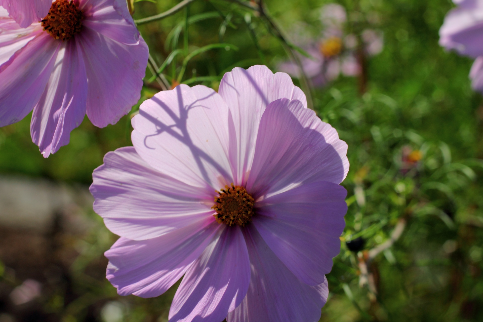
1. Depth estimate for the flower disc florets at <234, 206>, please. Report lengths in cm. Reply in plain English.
The camera is separated from the flower disc florets at <234, 206> by 17.0 centimeters.
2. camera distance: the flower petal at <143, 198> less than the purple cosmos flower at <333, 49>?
Yes.
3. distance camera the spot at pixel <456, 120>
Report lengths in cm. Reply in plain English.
From where the picture was taken, the spot at pixel <456, 120> is about 36.4 centimeters away.
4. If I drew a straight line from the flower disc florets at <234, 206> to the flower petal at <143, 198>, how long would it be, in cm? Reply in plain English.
The segment joining the flower disc florets at <234, 206> and the flower petal at <143, 198> has a length of 2.7 centimeters.
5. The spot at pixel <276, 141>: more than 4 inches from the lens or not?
Yes.
